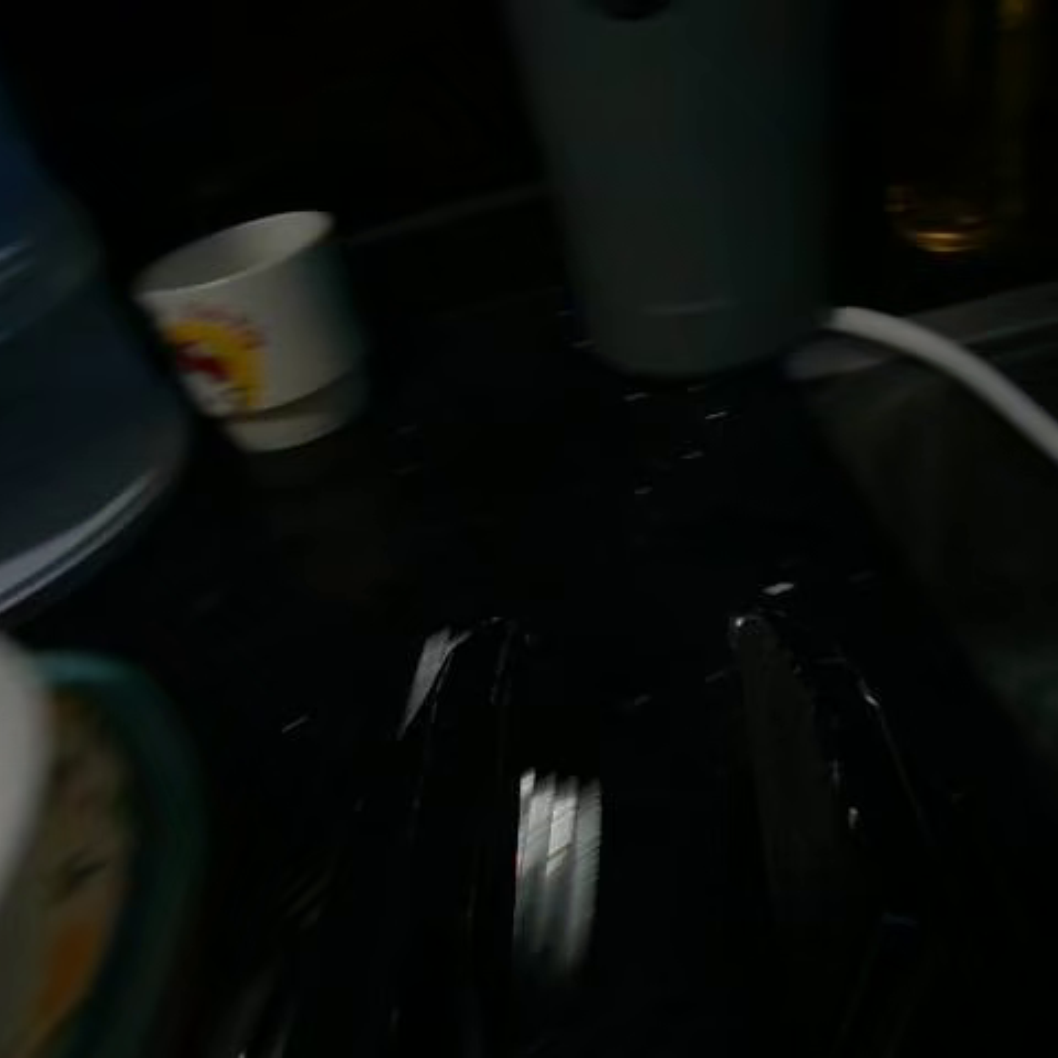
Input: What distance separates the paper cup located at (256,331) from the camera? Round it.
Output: Roughly 36cm
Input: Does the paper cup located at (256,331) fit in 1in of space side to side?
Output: No
